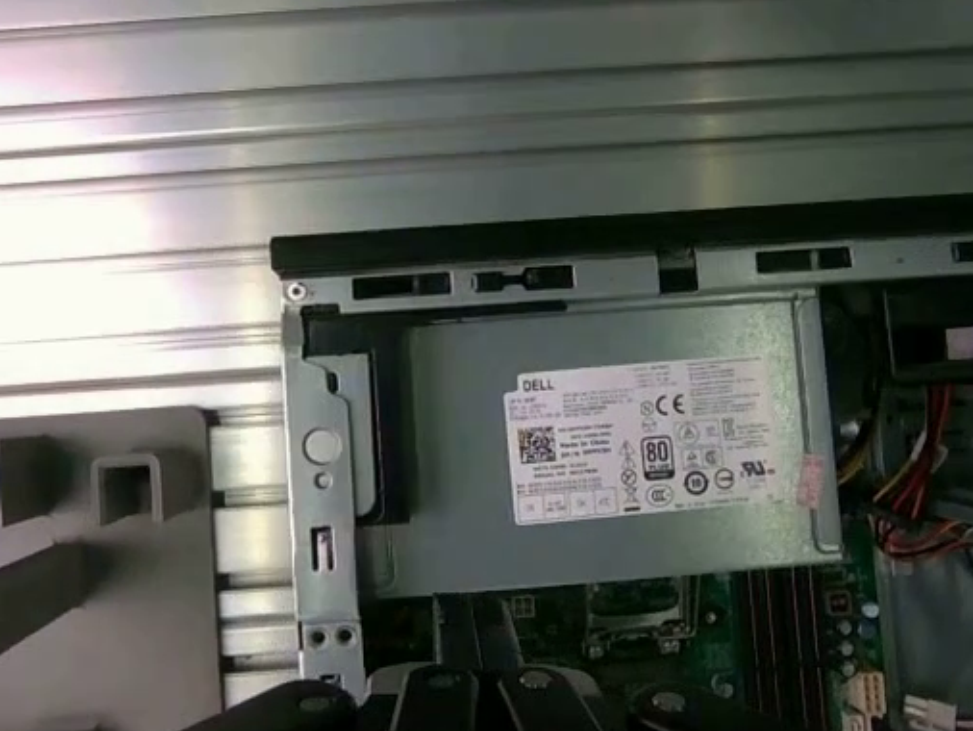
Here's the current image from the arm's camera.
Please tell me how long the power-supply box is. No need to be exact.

At full length, the power-supply box measures close to 12 centimetres.

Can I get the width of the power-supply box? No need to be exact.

The breadth of the power-supply box is about 8 centimetres.

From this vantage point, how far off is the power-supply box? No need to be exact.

From the look of it, the power-supply box is 22 centimetres from the camera.

